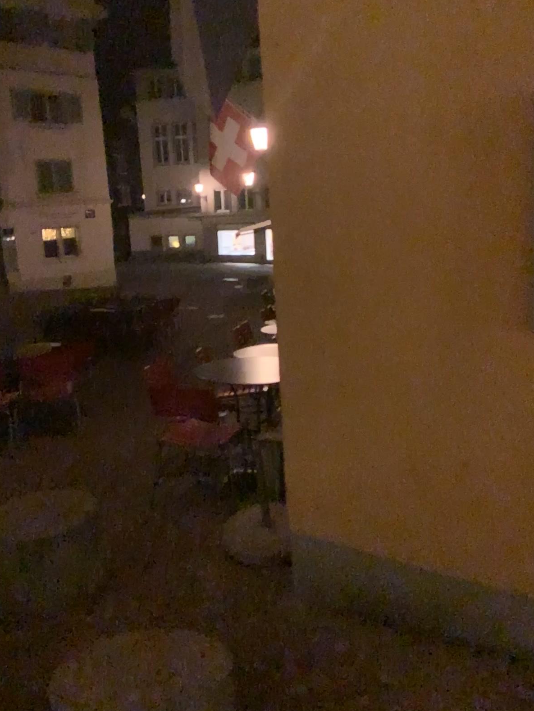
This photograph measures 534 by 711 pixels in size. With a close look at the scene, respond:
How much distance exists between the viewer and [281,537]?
11.2 feet

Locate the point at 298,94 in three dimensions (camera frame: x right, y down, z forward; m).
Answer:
(0.11, -0.91, 2.46)

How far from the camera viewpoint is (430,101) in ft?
7.25

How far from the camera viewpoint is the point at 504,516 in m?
2.38

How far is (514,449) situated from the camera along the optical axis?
231cm

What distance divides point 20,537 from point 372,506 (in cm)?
147

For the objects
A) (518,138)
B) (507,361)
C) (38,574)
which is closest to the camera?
(518,138)

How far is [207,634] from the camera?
2894mm

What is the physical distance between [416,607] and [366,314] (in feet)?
3.56

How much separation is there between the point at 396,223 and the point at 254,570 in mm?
1844

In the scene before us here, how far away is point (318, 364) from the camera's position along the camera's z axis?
2656 millimetres

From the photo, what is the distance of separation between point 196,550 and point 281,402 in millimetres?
1268

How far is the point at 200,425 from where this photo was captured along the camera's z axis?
13.1 ft

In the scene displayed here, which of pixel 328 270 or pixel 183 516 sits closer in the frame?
pixel 328 270

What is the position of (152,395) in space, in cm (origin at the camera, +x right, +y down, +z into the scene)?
(-64, 22, 399)

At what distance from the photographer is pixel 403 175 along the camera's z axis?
231cm

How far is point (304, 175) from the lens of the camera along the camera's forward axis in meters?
2.52

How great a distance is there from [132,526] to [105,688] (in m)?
2.22

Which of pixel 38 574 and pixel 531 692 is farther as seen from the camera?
pixel 38 574

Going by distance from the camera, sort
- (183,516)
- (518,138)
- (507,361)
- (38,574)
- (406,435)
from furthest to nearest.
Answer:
(183,516) > (38,574) > (406,435) > (507,361) > (518,138)

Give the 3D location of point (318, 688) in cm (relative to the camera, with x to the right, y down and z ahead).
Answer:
(17, 111, 244)

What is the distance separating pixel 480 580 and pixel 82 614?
1.66m
